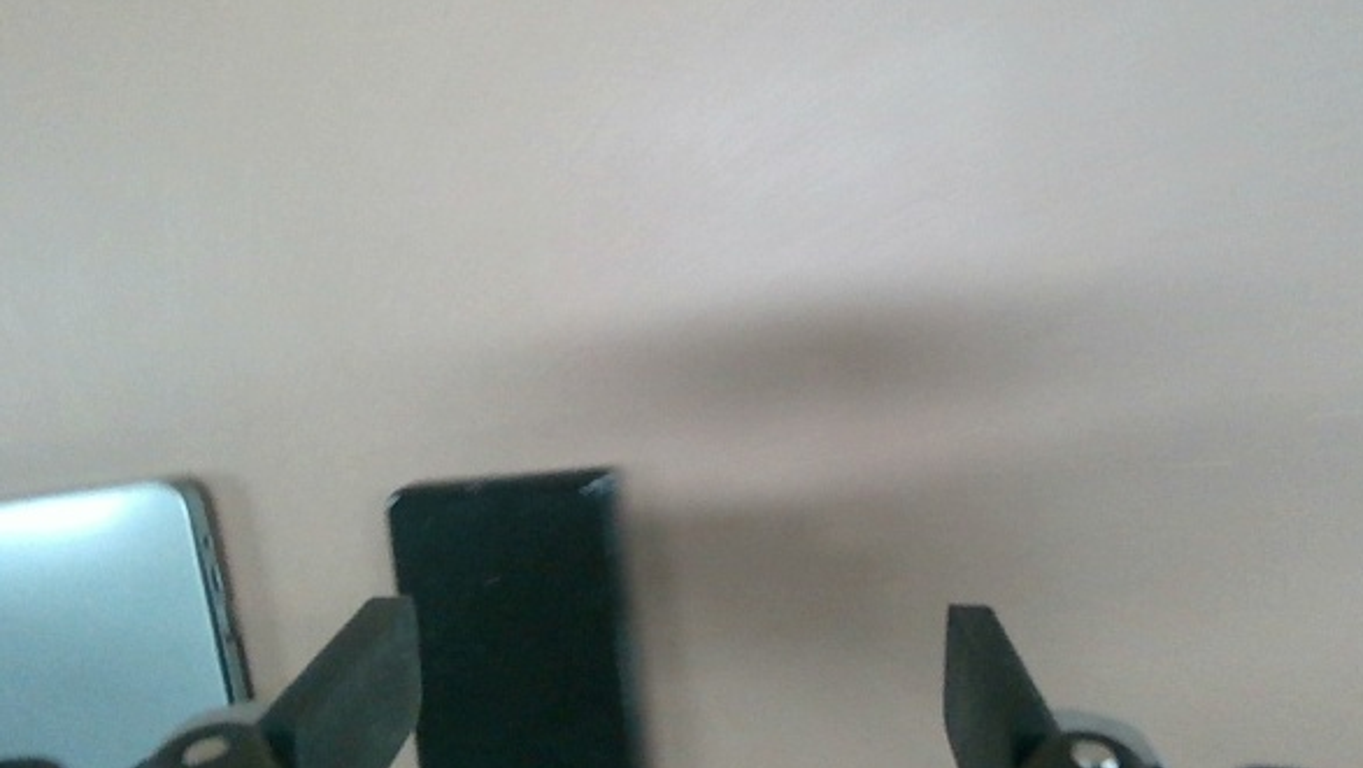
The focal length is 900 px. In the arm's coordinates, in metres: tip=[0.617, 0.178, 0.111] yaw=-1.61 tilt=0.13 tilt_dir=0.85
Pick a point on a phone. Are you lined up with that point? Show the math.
Phone: at (117, 617)
Going straight down, the gripper lands at: (747, 483)
Gap right in the picture ≈ -0.203 m
Gap up in the picture ≈ -0.046 m
Picture right, in the arm's axes = (cos(yaw), sin(yaw)) = (cos(-1.61), sin(-1.61)) = (-0.039, -0.999)
Picture up, in the arm's axes = (-sin(yaw), cos(yaw)) = (0.999, -0.039)
Move = gap right × picture right + gap up × picture up = -0.203 × (-0.039, -0.999) + (-0.046) × (0.999, -0.039) = (-0.038, 0.205) m
New position = tip + move = (0.617, 0.178) + (-0.038, 0.205) = (0.579, 0.383) m
Length of the move = √((-0.038)² + 0.205²) = 0.208 m
Lined up (within 0.02 m)? 0.208 ≥ 0.02, so no
